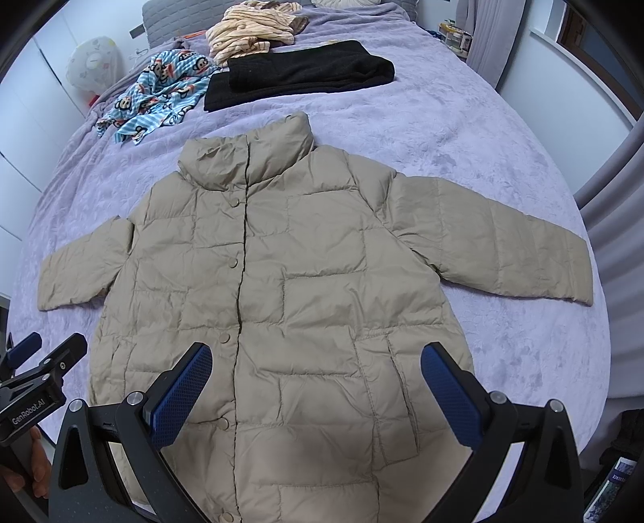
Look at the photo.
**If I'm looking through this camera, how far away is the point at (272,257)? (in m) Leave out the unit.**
0.315

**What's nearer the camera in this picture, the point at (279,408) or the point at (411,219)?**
point at (279,408)

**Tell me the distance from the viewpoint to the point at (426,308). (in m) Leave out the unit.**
0.261

